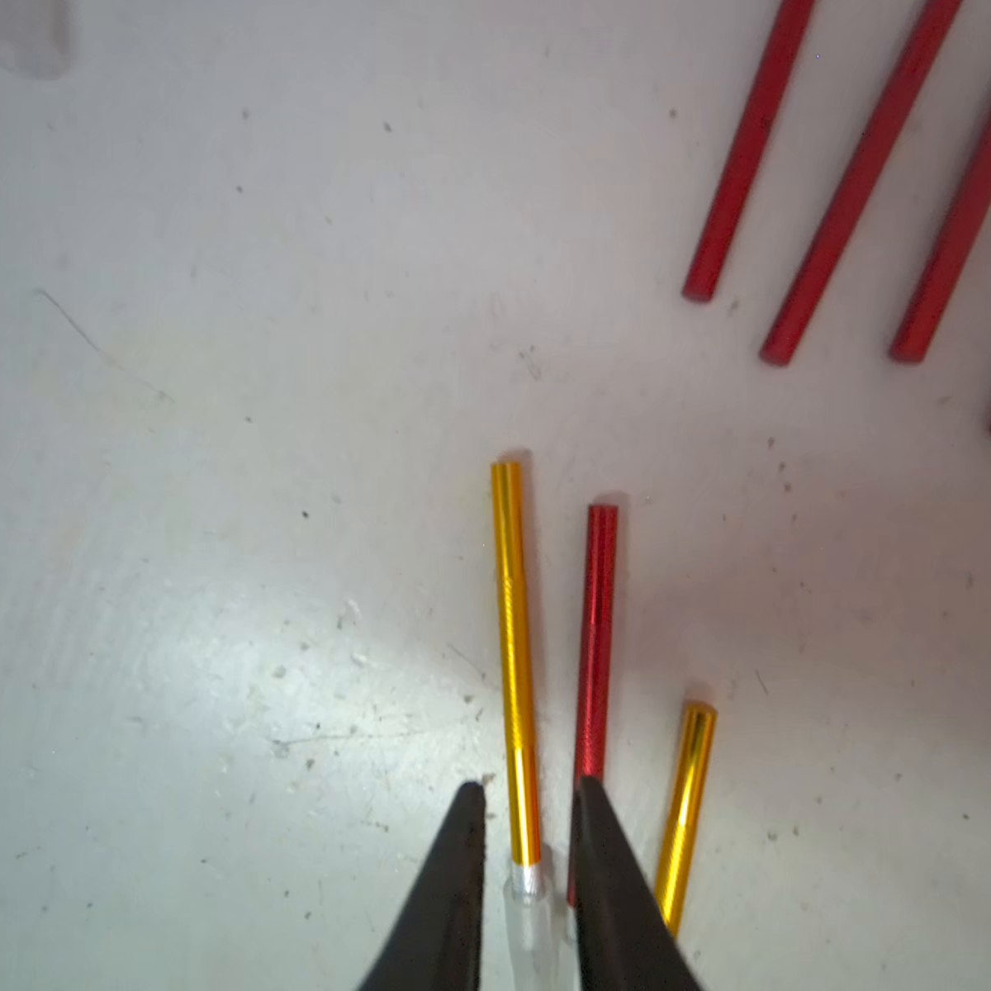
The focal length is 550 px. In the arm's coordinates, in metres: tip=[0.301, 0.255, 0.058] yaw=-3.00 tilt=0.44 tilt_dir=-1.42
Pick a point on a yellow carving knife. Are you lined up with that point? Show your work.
Yellow carving knife: at (513, 642)
Spot straight below the gripper: (538, 703)
Offset right in the picture ≈ -0.006 m
Offset up in the picture ≈ 0.015 m
Picture right, in the arm's axes = (cos(yaw), sin(yaw)) = (cos(-3.00), sin(-3.00)) = (-0.990, -0.141)
Picture up, in the arm's axes = (-sin(yaw), cos(yaw)) = (0.141, -0.990)
Move = offset right × picture right + offset up × picture up = -0.006 × (-0.990, -0.141) + 0.015 × (0.141, -0.990) = (0.008, -0.014) m
Target = tip + move = (0.301, 0.255) + (0.008, -0.014) = (0.309, 0.241) m
Distance to move = √(0.008² + (-0.014)²) = 0.016 m
Lined up (within 0.02 m)? 0.016 < 0.02, so yes
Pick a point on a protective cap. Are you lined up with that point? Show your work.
Protective cap: at (529, 931)
Spot straight below the gripper: (538, 703)
Offset right in the picture ≈ -0.001 m
Offset up in the picture ≈ -0.058 m
Picture right, in the arm's axes = (cos(yaw), sin(yaw)) = (cos(-3.00), sin(-3.00)) = (-0.990, -0.141)
Picture up, in the arm's axes = (-sin(yaw), cos(yaw)) = (0.141, -0.990)
Move = offset right × picture right + offset up × picture up = -0.001 × (-0.990, -0.141) + (-0.058) × (0.141, -0.990) = (-0.007, 0.058) m
Target = tip + move = (0.301, 0.255) + (-0.007, 0.058) = (0.294, 0.313) m
Distance to move = √((-0.007)² + 0.058²) = 0.058 m
Lined up (within 0.02 m)? 0.058 ≥ 0.02, so no
